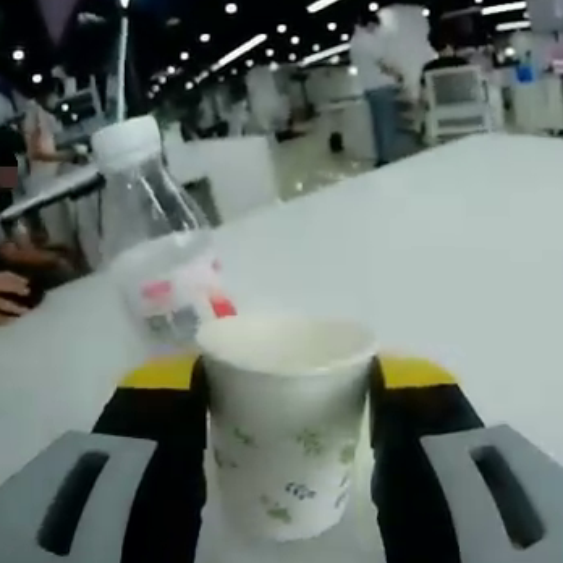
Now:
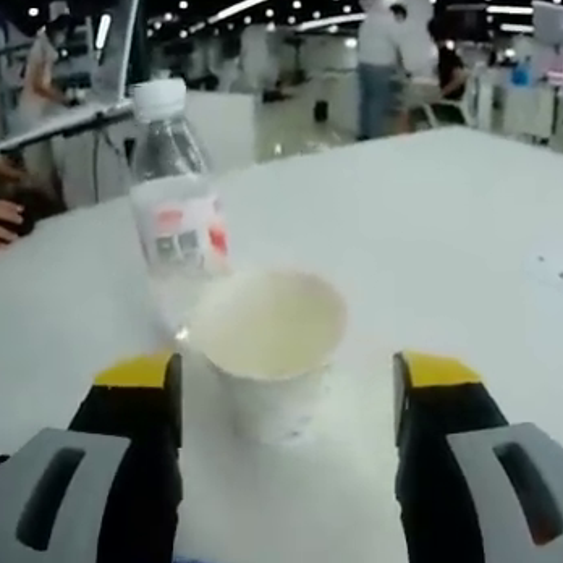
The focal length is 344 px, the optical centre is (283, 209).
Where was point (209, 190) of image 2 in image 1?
[203, 251]
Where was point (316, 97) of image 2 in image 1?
[329, 129]
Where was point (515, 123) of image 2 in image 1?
[528, 120]
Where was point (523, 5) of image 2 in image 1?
[514, 0]
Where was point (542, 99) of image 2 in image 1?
[551, 90]
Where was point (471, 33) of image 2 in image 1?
[470, 38]
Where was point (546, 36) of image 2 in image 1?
[542, 26]
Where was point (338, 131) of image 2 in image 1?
[356, 160]
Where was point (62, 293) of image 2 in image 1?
[71, 370]
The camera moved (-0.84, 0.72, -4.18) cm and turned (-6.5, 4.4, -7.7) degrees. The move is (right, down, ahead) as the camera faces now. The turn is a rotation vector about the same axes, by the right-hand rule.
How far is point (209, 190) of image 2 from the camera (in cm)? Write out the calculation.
Match in image 1: (203, 251)
Lens distortion: small
Without the rotation = (203, 251) rotated by (6.5, -4.4, 7.7) degrees = (173, 199)
Disparity in x = 173 - 209 = -36 px
Pixels from centre = 173 - 283 = -110 px
Depth = (focal length · move right - pixels from centre · move ahead) / disparity = (344 · (-0.84) - (-110) · (-4.18)) / (-36) = (-288.96 - 459.8) / (-36) = -748.76 / (-36) = 20.8 cm
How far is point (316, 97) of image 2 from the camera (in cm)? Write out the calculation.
Match in image 1: (329, 129)
Lens distortion: small
Without the rotation = (329, 129) rotated by (6.5, -4.4, 7.7) degrees = (317, 93)
Disparity in y = 93 - 97 = -4 px, too small to triangulate
Estimated depth ≈ 500.2 cm
